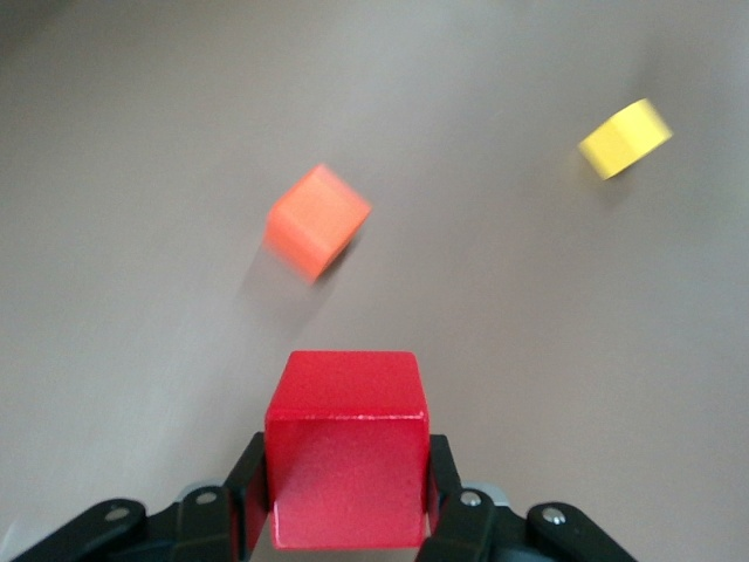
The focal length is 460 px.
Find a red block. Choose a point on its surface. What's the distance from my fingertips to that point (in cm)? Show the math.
Where the fingertips would meet: at (349, 457), depth ≈ 16.4 cm
Red block: at (345, 404), depth ≈ 13.5 cm
Forward = object depth − fingertip depth = 13.5 − 16.4 = -2.9 cm
Right of the fingertips ≈ 0.1 cm
Down from the fingertips ≈ -2.7 cm
Straight-line distance = √(forward² + right² + down²) = √((-2.9)² + 0.1² + (-2.7)²) = 4.0 cm
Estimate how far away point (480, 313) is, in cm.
38.2
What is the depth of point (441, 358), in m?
0.357
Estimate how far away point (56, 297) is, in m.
0.284
